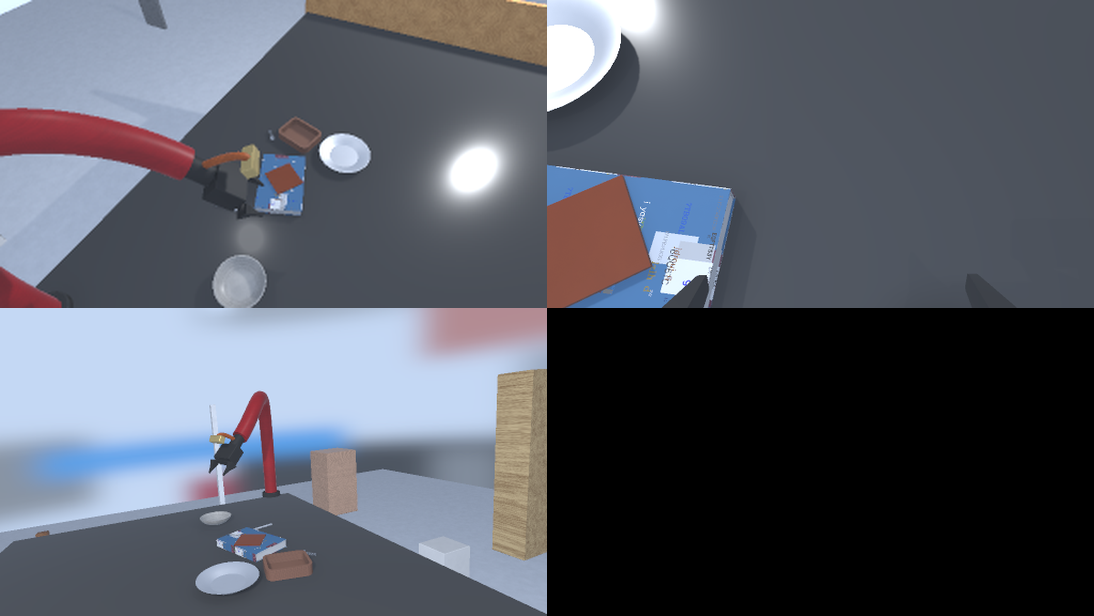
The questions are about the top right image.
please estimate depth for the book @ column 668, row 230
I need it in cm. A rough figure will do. 29 cm
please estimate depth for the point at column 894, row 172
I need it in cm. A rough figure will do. 34 cm
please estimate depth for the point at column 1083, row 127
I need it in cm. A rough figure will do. 36 cm
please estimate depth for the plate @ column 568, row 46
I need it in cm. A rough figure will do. 38 cm
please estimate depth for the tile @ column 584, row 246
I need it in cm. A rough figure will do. 28 cm
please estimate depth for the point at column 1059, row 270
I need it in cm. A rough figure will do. 31 cm
